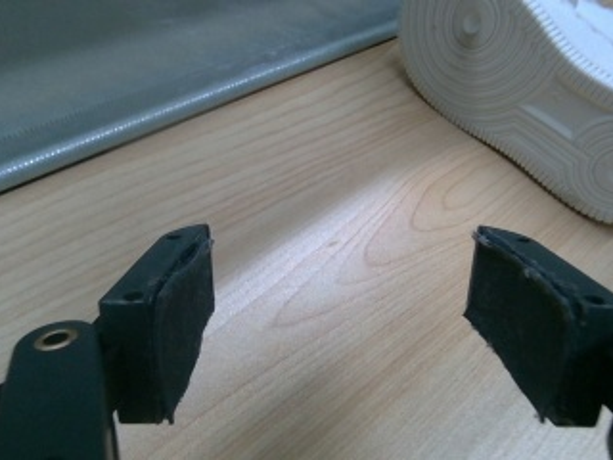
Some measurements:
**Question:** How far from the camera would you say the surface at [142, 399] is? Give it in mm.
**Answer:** It's about 70 millimeters away.

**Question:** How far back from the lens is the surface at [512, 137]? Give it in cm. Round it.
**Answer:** The camera is 21 centimeters from the surface at [512, 137].

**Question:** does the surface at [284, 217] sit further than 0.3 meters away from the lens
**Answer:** No.

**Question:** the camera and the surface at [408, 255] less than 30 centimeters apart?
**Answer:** Yes.

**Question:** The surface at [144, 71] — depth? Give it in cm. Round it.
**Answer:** It's roughly 22 centimeters from the lens.

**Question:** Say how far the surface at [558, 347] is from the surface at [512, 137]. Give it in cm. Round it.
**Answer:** roughly 16 centimeters

